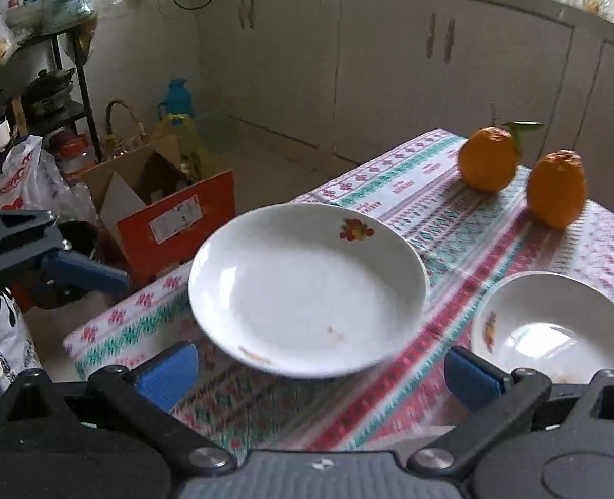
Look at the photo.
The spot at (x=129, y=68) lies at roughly 56.5 in from the camera.
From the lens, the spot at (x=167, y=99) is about 60.2 in away.
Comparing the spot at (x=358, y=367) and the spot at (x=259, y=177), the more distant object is the spot at (x=259, y=177).
